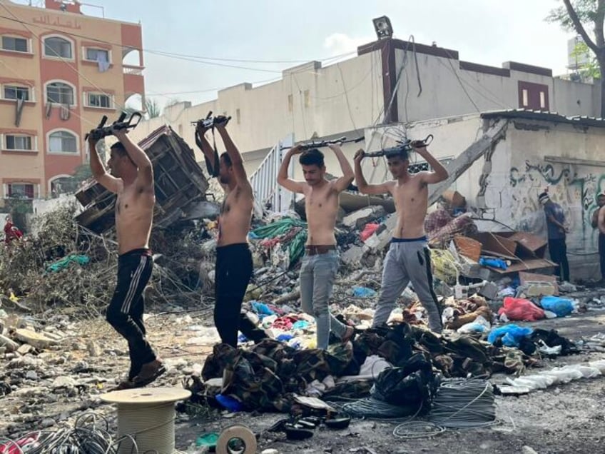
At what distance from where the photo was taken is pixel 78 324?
31.4ft

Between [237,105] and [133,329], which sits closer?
[133,329]

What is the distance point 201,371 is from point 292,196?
35.0 ft

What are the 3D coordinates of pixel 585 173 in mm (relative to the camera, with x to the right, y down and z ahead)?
(6629, -1262, 16500)

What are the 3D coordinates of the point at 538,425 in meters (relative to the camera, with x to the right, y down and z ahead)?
(1.49, 1.25, 4.44)

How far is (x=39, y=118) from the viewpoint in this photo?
4106 centimetres

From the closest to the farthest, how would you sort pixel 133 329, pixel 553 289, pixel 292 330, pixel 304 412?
1. pixel 304 412
2. pixel 133 329
3. pixel 292 330
4. pixel 553 289

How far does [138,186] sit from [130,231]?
0.38 m

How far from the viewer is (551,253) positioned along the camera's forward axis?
13.7 m

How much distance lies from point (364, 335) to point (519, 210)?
1004 centimetres

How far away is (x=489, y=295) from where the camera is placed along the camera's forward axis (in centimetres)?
1110

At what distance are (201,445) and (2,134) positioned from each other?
39721mm

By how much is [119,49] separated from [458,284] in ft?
121

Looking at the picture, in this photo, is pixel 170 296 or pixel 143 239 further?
pixel 170 296

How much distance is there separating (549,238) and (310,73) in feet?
48.9

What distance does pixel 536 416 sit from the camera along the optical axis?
465cm

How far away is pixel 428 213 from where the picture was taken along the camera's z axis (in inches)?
565

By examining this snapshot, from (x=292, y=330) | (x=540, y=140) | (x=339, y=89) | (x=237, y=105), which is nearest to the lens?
(x=292, y=330)

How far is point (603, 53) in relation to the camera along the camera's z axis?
78.1ft

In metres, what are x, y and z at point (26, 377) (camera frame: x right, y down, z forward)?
(-2.48, 1.36, 6.33)

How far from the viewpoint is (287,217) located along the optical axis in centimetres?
1420

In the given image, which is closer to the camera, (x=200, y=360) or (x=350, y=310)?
(x=200, y=360)

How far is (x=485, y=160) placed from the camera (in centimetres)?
1480
